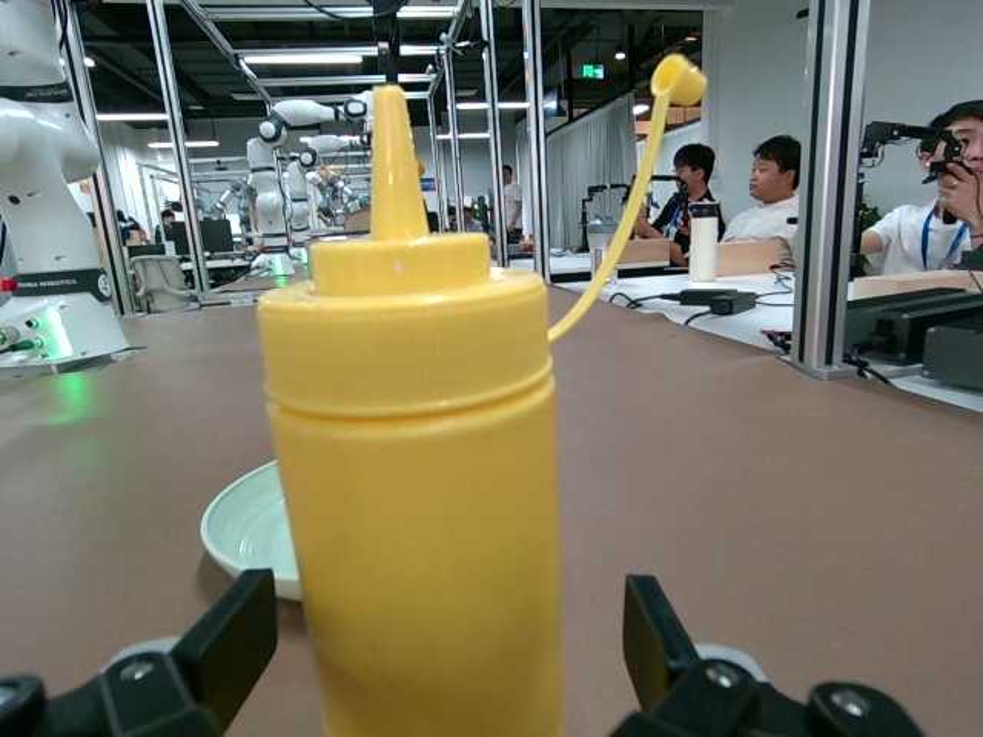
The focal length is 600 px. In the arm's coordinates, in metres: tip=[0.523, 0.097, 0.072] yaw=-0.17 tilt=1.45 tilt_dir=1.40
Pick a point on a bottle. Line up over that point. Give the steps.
Bottle: at (407, 356)
Where the gripper would land: below the picture
Offset right in the picture: about 0.001 m
Offset up in the picture: about -0.047 m (measured in the arm's xy plane; from this camera angle, the point appears above the landing spot)
Picture right, in the arm's axes = (cos(yaw), sin(yaw)) = (cos(-0.17), sin(-0.17)) = (0.986, -0.169)
Picture up, in the arm's axes = (-sin(yaw), cos(yaw)) = (0.169, 0.986)
Move = offset right * picture right + offset up * picture up = 0.001 * (0.986, -0.169) + (-0.047) * (0.169, 0.986) = (-0.007, -0.047) m
New position = tip + move = (0.523, 0.097) + (-0.007, -0.047) = (0.516, 0.050) m
Distance to move = sqrt((-0.007)^2 + (-0.047)^2) = 0.048 m
Already lined up (within 0.02 m)? 0.048 >= 0.02, so no
